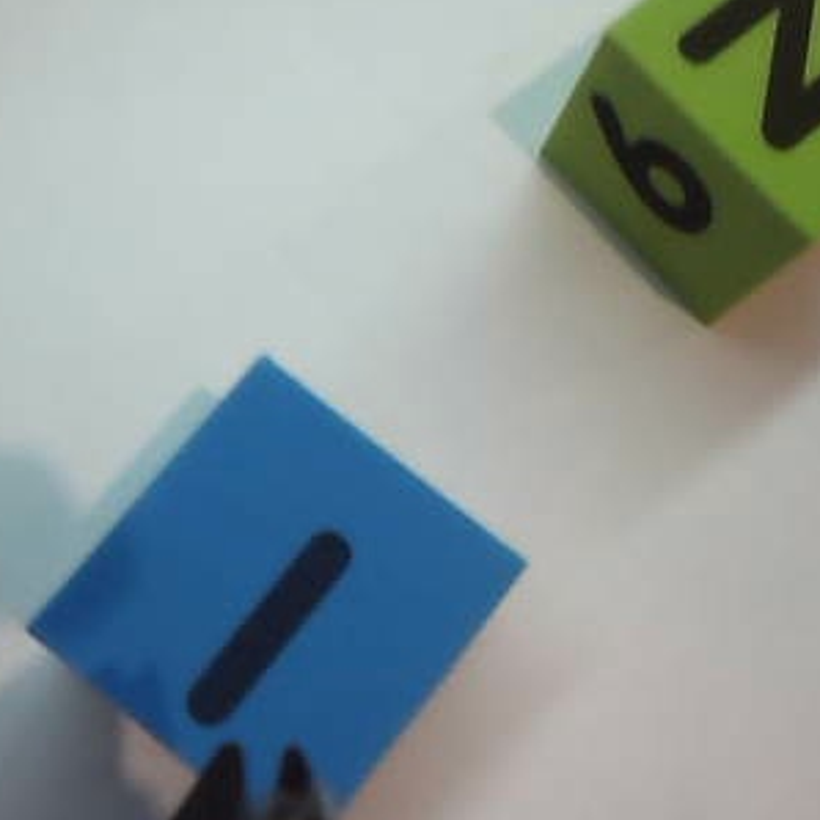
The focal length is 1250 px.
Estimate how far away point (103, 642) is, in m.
0.169
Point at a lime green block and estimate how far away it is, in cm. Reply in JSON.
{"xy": [769, 89], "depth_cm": 20.4}
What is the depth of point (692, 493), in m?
0.234
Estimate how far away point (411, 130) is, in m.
0.251
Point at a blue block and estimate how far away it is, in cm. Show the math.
Pixel: (279, 620)
Edge pixels: (165, 741), (392, 458)
Span in the image = √((392 − 165)² + (741 − 458)²) = 363 px
True span ≈ 4.9 cm
Distance from the camera = focal length × true span ÷ span in the image = 1250 × 4.9 ÷ 363 = 16.9 cm
